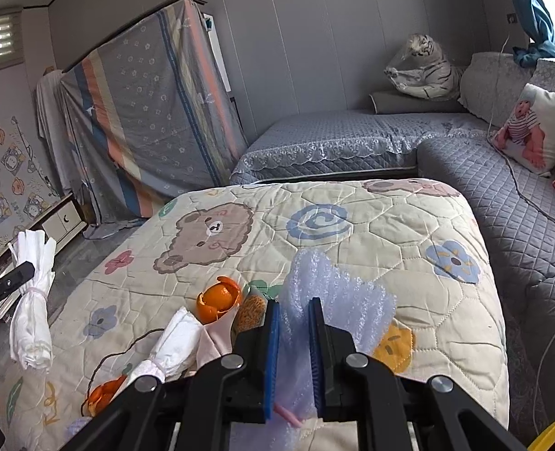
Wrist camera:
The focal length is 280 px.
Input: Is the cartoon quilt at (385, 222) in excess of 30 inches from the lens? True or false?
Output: false
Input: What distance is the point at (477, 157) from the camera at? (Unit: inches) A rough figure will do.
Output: 35
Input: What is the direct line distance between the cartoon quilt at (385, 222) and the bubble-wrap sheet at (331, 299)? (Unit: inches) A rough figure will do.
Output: 13
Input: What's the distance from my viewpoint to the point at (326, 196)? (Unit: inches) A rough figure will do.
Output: 22
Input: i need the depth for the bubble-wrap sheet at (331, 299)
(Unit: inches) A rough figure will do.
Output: 5
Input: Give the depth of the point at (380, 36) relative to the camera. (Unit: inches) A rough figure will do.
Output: 69
